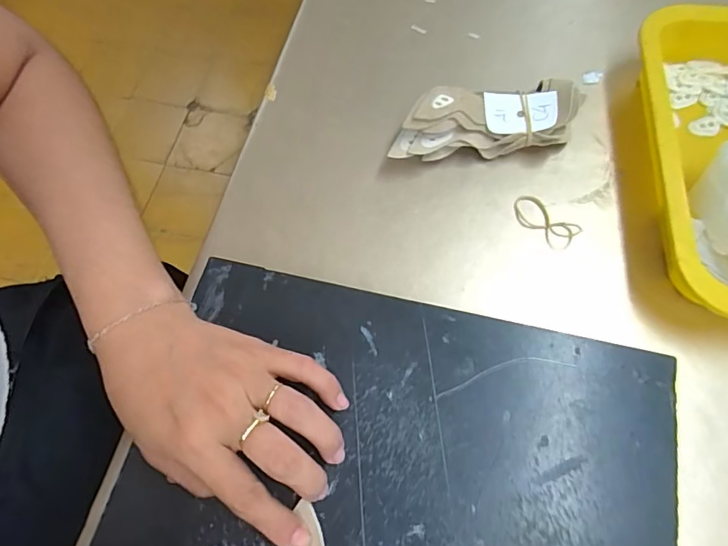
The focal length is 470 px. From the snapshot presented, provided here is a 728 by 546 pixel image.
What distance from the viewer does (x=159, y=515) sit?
10.25 inches

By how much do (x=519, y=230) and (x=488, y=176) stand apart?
50 millimetres

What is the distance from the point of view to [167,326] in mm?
261

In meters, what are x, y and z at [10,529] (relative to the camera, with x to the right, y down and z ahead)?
(-0.211, 0.153, 0.280)

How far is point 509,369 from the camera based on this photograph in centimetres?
28.2

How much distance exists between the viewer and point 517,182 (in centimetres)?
36.0

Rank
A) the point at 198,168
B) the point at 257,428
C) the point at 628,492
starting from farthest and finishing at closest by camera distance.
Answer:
the point at 198,168 → the point at 628,492 → the point at 257,428

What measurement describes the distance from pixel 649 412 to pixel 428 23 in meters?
0.37

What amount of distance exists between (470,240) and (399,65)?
7.29 inches

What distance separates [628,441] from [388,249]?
0.618ft

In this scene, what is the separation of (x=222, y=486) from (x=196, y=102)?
1.35m

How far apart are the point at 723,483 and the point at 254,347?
0.931 feet

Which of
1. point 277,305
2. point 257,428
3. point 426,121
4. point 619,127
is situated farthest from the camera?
point 619,127

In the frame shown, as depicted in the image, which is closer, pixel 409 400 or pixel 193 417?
pixel 193 417

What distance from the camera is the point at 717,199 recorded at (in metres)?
0.30

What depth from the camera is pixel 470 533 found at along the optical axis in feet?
0.82

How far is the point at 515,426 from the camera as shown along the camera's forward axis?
270mm

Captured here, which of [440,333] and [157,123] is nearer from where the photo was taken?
[440,333]

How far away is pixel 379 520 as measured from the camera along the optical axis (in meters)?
0.26

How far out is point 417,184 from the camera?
364 mm

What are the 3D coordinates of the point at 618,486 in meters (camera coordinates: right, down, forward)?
(0.138, 0.116, 0.254)

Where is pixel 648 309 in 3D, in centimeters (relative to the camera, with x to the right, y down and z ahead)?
(19.2, 2.5, 31.7)

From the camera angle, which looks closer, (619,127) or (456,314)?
(456,314)
